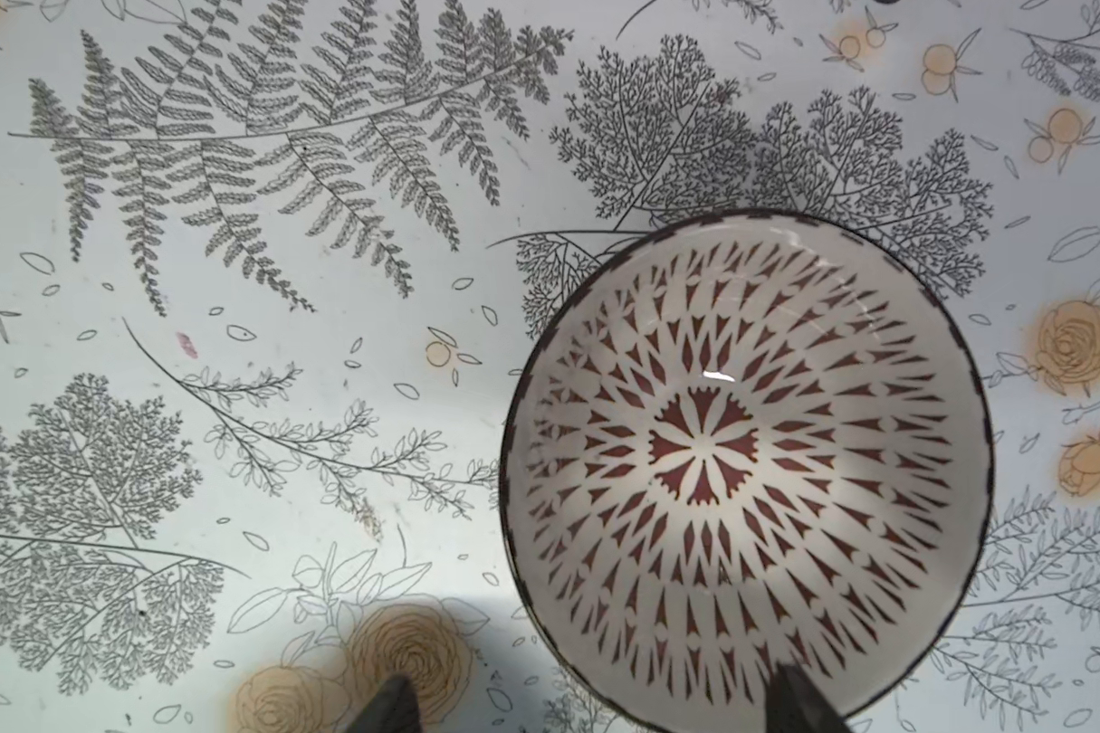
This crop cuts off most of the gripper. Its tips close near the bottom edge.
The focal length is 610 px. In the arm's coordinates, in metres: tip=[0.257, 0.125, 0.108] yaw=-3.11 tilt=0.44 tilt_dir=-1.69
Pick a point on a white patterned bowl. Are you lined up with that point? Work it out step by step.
White patterned bowl: pixel (750, 456)
Spot straight below the gripper: (574, 568)
Error right in the picture ≈ 0.055 m
Error up in the picture ≈ 0.021 m
Picture right, in the arm's axes = (cos(yaw), sin(yaw)) = (cos(-3.11), sin(-3.11)) = (-1.000, -0.032)
Picture up, in the arm's axes = (-sin(yaw), cos(yaw)) = (0.032, -1.000)
Move = error right * picture right + error up * picture up = 0.055 * (-1.000, -0.032) + 0.021 * (0.032, -1.000) = (-0.054, -0.023) m
Target = tip + move = (0.257, 0.125) + (-0.054, -0.023) = (0.203, 0.102) m
Distance to move = sqrt((-0.054)^2 + (-0.023)^2) = 0.059 m
Lined up (within 0.02 m)? 0.059 >= 0.02, so no
